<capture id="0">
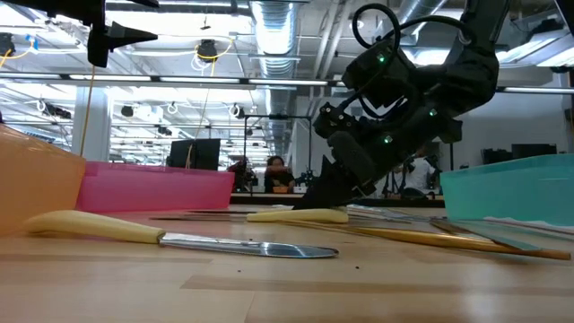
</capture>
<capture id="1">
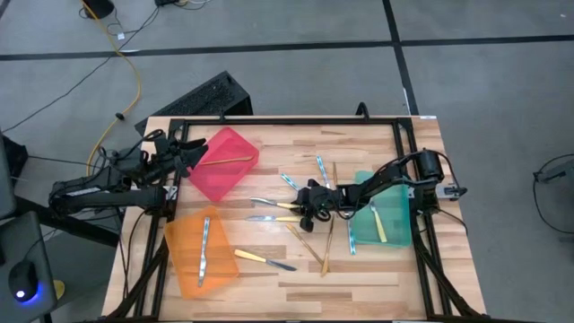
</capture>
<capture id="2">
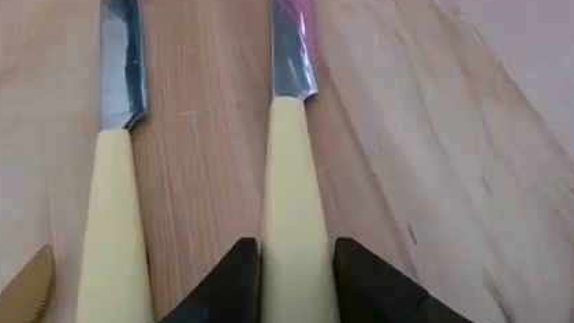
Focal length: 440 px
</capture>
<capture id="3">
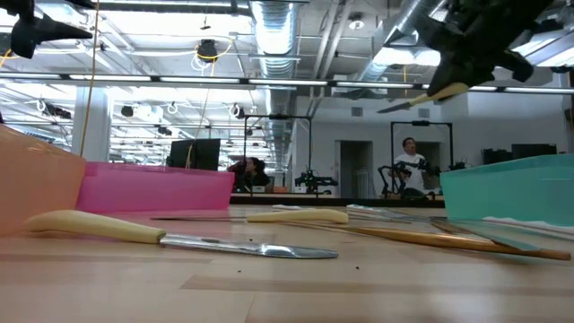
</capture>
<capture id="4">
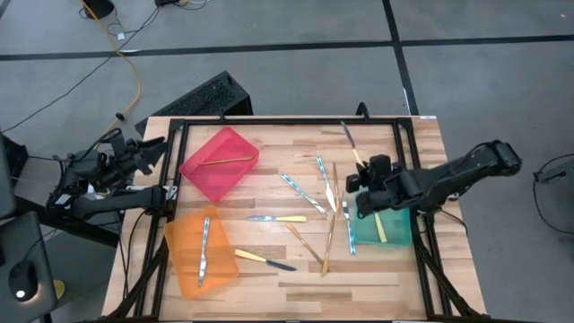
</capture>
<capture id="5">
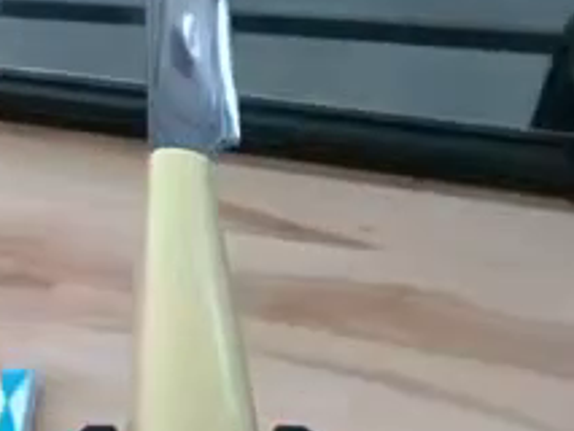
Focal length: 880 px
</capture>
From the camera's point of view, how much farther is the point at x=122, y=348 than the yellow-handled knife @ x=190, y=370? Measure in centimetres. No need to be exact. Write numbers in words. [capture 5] Twenty-five centimetres
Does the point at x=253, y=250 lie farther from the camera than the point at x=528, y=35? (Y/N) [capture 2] N
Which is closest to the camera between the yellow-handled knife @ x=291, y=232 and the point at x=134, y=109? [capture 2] The yellow-handled knife @ x=291, y=232
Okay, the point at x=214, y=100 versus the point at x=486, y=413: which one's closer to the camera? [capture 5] The point at x=214, y=100
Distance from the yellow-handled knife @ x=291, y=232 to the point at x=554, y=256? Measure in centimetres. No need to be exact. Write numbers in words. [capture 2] Seven centimetres
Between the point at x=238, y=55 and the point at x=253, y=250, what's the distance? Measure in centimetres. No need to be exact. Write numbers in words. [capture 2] Nine centimetres
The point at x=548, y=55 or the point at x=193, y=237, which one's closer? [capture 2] The point at x=193, y=237
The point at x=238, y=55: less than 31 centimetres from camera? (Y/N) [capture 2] Y
